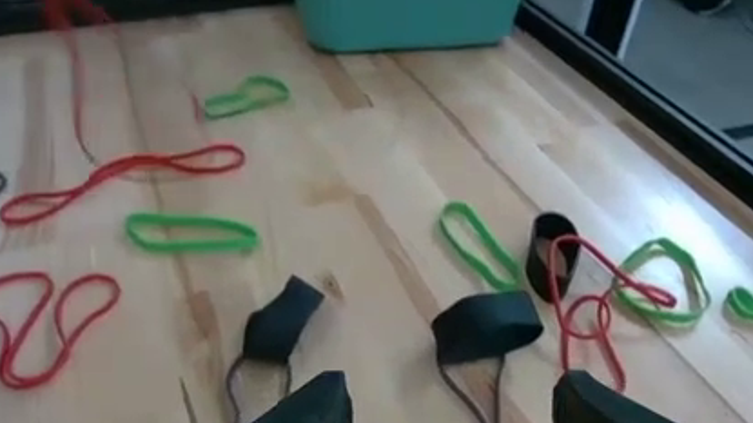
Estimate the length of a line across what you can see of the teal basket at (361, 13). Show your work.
Real size ≈ 17.7 cm
Opposite edges: (300, 15), (514, 15)
Size in pixels = 514 − 300 = 214 px
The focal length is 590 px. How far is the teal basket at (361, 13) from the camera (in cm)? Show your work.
Distance = focal length × real size / size in pixels = 590 × 17.7 / 214 = 48.8 cm
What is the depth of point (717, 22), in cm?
265.2
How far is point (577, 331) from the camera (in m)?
0.298
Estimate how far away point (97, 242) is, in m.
0.321
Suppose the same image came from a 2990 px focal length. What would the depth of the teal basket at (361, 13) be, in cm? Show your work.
Distance = focal length × real size / size in pixels = 2990 × 17.7 / 214 = 247.3 cm
